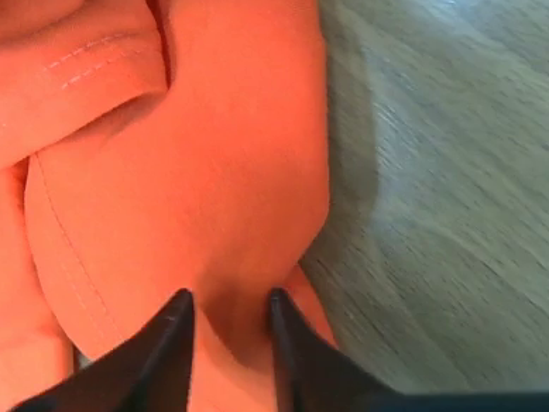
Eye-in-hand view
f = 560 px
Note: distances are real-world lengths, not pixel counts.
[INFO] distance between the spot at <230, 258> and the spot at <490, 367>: 3.0 inches
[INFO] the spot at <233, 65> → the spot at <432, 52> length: 2.0 inches
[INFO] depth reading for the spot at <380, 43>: 5.9 inches
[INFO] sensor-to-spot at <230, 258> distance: 5.7 inches
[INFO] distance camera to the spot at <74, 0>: 5.6 inches
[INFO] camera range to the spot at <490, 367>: 5.9 inches
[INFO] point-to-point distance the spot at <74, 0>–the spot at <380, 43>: 3.2 inches
